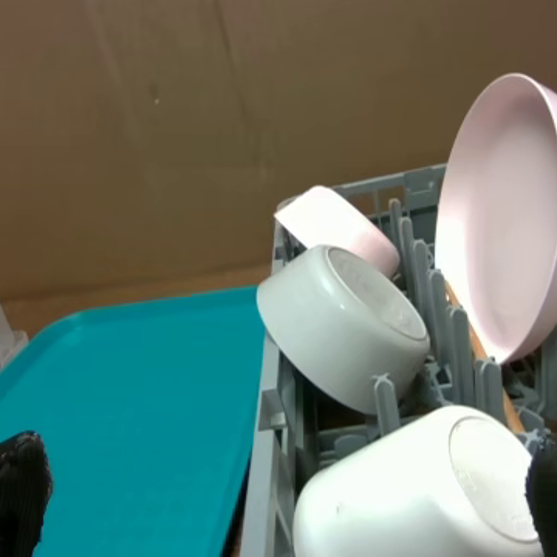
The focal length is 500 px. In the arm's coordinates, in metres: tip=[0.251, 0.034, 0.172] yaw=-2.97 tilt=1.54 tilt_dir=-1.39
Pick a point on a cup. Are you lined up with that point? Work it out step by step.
Cup: pixel (416, 488)
Where the gripper would land if it went straight down: below the image
Error right in the image ~ 0.029 m
Error up in the image ~ 0.054 m
Image right, in the arm's axes = (cos(yaw), sin(yaw)) = (cos(-2.97), sin(-2.97)) = (-0.985, -0.171)
Image up, in the arm's axes = (-sin(yaw), cos(yaw)) = (0.171, -0.985)
Move = error right * image right + error up * image up = 0.029 * (-0.985, -0.171) + 0.054 * (0.171, -0.985) = (-0.019, -0.058) m
Goal = tip + move = (0.251, 0.034) + (-0.019, -0.058) = (0.232, -0.024) m
Length of the move = sqrt((-0.019)**2 + (-0.058)**2) = 0.061 m
Lined up (within 0.02 m)? 0.061 >= 0.02, so no
